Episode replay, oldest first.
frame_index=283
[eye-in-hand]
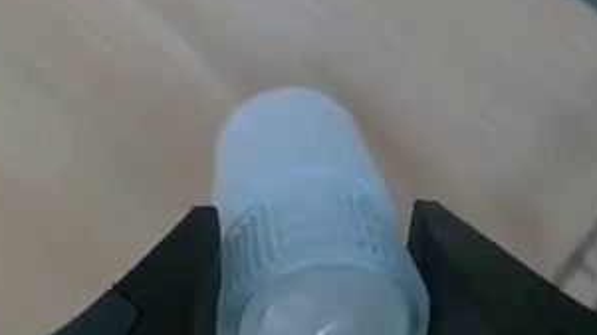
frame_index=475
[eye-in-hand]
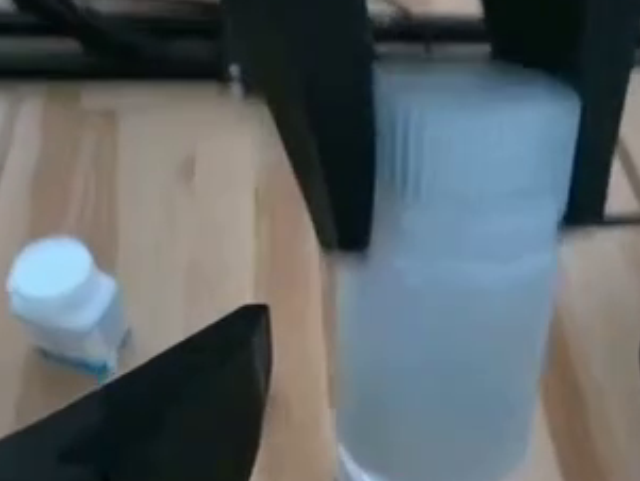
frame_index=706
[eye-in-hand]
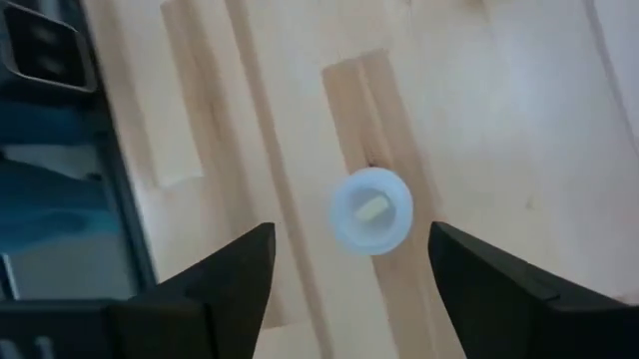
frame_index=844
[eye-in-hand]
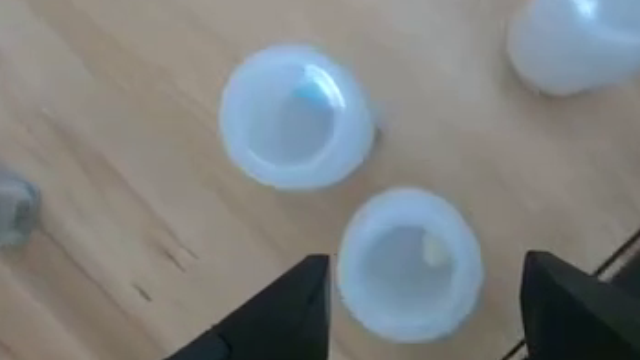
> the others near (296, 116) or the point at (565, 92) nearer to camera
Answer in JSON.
{"value": "others near (296, 116)"}
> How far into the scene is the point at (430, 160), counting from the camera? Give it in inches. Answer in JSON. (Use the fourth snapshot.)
{"value_in": 7.3}
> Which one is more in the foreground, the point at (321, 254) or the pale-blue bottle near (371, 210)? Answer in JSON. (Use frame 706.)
{"value": "pale-blue bottle near (371, 210)"}
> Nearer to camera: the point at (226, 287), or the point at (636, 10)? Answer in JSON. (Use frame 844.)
{"value": "point at (636, 10)"}
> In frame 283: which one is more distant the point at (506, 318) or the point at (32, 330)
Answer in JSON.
{"value": "point at (32, 330)"}
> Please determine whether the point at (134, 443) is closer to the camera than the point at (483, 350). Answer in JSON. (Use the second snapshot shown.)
{"value": true}
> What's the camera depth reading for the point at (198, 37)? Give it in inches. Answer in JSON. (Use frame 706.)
{"value_in": 7.8}
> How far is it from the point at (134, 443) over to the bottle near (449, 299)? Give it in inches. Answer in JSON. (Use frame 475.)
{"value_in": 1.8}
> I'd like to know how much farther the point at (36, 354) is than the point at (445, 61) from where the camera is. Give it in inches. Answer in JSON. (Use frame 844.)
{"value_in": 7.2}
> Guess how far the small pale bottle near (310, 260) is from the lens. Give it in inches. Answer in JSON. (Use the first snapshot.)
{"value_in": 3.2}
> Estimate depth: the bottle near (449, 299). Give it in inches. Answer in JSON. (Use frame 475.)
{"value_in": 3.7}
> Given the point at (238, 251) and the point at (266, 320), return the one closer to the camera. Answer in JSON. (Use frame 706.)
{"value": "point at (238, 251)"}
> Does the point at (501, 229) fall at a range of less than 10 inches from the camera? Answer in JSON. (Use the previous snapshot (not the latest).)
{"value": true}
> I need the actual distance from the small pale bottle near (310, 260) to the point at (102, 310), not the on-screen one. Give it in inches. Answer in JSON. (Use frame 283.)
{"value_in": 1.0}
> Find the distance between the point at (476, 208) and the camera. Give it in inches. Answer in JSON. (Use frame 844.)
{"value_in": 7.2}
